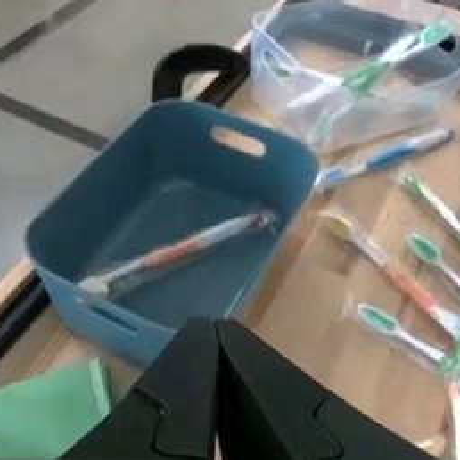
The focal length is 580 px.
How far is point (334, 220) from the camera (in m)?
0.479
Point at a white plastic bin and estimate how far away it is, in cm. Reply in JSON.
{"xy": [320, 36], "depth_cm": 66.5}
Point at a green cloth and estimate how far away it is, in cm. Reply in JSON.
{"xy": [25, 419], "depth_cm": 34.8}
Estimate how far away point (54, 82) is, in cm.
209.4
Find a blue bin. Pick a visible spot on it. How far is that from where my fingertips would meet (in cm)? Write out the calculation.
Where the fingertips would meet: at (215, 355), depth: about 11.0 cm
Blue bin: at (168, 180), depth: about 49.9 cm
Ahead = object depth - fingertip depth = 49.9 - 11.0 = 38.9 cm
Right of the fingertips: about -0.5 cm
Down from the fingertips: about -8.2 cm
Straight-line distance = sqrt(ahead^2 + right^2 + down^2) = sqrt(38.9^2 + (-0.5)^2 + (-8.2)^2) = 39.8 cm
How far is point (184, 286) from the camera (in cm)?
43.5
